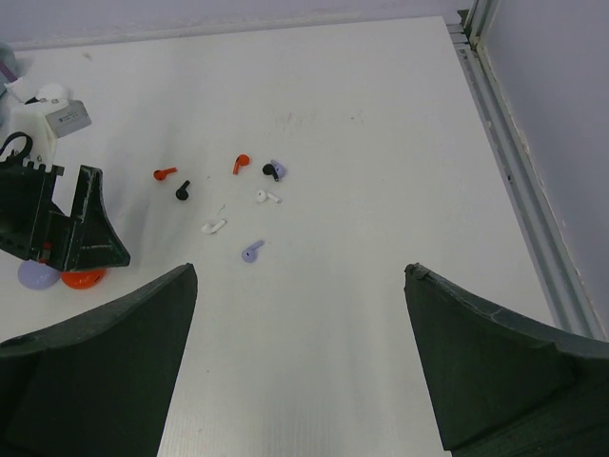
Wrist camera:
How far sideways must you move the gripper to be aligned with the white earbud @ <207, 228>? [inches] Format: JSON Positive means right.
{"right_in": -4.6}
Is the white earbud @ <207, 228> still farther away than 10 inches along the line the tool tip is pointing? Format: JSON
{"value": false}
